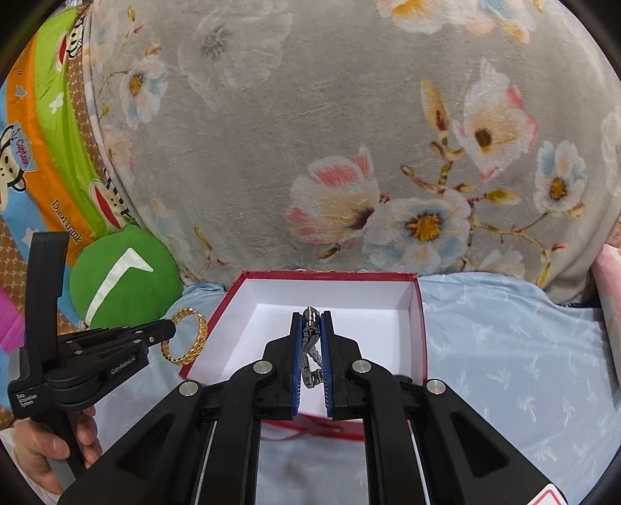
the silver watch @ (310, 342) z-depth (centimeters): 12.6
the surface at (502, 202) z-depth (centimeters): 32.7
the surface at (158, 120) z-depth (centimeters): 34.7
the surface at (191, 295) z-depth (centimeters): 60.2
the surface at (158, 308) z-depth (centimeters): 56.0
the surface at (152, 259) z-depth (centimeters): 56.2
